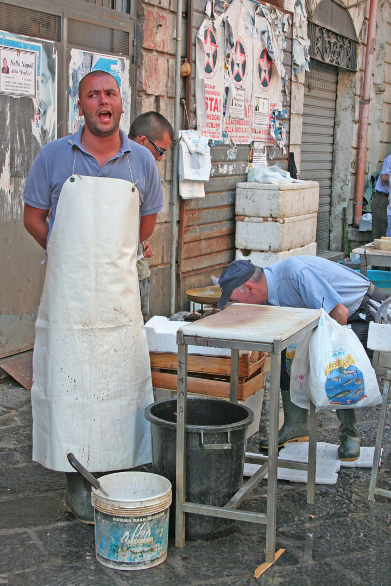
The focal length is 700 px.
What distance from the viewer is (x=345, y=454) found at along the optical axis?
3961 millimetres

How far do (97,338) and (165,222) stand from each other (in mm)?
3673

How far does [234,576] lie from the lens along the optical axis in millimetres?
2801

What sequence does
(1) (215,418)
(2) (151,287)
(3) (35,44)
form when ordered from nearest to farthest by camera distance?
(1) (215,418), (3) (35,44), (2) (151,287)

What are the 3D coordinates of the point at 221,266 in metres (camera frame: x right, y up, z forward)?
(0.29, 0.30, 7.85)

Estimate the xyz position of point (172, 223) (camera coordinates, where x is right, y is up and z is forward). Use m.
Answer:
(-0.22, 0.68, 6.75)

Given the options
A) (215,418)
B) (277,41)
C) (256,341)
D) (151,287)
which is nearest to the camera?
(256,341)

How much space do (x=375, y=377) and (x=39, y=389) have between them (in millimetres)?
1594

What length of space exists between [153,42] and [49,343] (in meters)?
3.93

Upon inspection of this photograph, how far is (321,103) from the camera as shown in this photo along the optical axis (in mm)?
11195

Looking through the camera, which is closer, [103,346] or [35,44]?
[103,346]

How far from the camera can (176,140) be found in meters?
6.64

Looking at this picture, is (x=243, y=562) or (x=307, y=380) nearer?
(x=243, y=562)

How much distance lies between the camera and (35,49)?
495 centimetres

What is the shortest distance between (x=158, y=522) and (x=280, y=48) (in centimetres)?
713

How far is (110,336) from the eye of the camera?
3131 mm

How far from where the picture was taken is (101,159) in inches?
125

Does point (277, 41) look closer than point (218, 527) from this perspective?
No

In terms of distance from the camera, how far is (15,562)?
2848 millimetres

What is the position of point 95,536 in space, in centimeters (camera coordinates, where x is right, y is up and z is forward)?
(-42, -101, 290)

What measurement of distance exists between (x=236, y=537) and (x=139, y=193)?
1.63 meters

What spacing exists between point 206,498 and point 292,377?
0.90 meters

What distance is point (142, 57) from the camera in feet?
19.9
